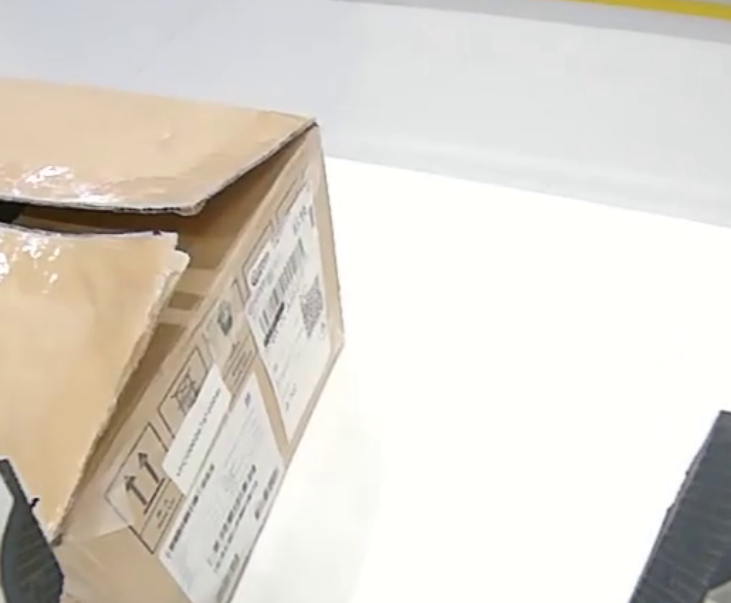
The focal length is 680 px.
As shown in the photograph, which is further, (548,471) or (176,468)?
(548,471)

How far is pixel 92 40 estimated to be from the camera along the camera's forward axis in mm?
2114

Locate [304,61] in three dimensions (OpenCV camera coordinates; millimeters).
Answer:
(-185, -640, 1987)

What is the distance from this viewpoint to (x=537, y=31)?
2025 mm

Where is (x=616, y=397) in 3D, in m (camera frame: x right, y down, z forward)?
(0.153, 0.065, 0.422)

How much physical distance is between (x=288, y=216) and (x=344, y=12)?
1994 mm

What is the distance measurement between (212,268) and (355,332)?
19.1 cm

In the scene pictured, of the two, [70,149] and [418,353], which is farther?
[418,353]

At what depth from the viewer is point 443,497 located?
1.262ft

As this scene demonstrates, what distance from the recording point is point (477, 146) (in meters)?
1.687

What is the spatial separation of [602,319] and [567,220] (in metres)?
0.098

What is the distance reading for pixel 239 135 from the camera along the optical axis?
0.333 m

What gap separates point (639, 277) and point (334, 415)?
0.239m

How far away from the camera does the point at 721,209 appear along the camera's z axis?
1487mm

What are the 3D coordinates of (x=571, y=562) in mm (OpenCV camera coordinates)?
(108, 144, 354)

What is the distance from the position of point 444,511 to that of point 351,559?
5.9 cm

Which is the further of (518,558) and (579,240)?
(579,240)

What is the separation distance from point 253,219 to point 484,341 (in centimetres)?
20.6

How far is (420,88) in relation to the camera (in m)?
1.865

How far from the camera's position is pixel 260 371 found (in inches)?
13.54

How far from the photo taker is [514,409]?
42.1 centimetres
